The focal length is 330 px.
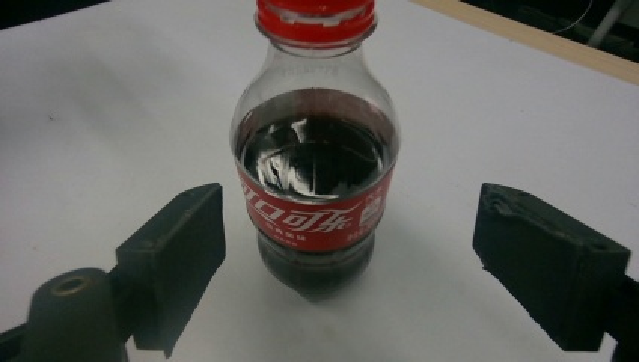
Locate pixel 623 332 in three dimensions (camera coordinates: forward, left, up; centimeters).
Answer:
(6.0, -5.6, -2.8)

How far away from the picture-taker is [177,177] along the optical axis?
0.236m

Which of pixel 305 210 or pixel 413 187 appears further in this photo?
pixel 413 187

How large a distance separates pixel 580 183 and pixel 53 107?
432 millimetres

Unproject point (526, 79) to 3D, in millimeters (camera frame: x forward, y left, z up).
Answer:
(315, -202, 98)

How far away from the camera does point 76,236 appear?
0.676 feet

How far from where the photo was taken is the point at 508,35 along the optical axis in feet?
1.216

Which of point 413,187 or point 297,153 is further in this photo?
point 413,187

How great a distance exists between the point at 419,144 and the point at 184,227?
8.58 inches

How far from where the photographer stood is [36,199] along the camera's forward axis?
0.739 feet

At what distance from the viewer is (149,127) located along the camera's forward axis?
10.70 inches

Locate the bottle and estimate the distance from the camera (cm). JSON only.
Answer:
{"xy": [317, 174], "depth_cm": 12.5}

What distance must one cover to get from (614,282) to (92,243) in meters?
0.243

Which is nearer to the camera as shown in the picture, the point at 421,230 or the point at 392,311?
the point at 392,311

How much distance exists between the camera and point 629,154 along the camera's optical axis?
0.249 metres

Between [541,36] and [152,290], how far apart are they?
0.456 meters

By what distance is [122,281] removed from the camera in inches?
2.46

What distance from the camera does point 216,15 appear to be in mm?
406
